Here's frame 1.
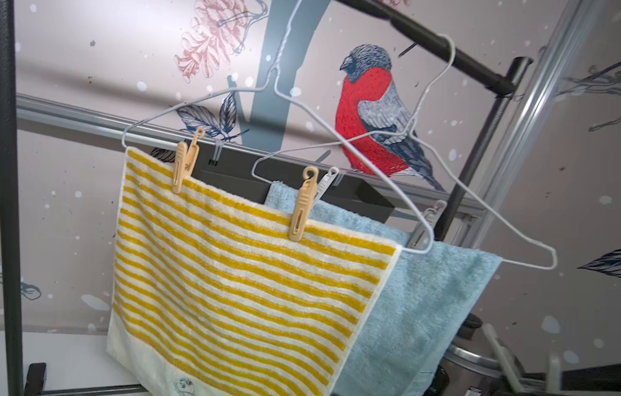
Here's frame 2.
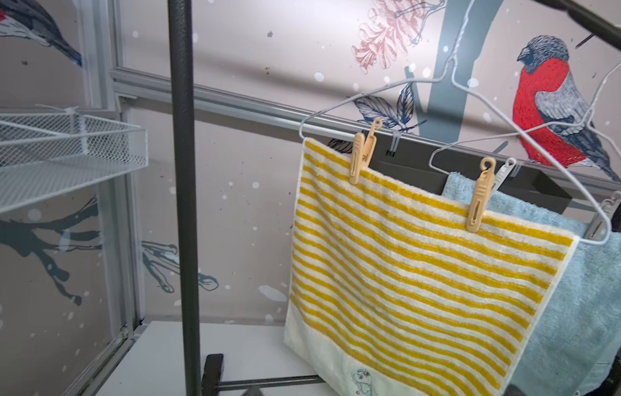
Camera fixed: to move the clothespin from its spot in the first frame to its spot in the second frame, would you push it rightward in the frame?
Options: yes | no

yes

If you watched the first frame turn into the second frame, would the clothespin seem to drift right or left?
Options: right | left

right

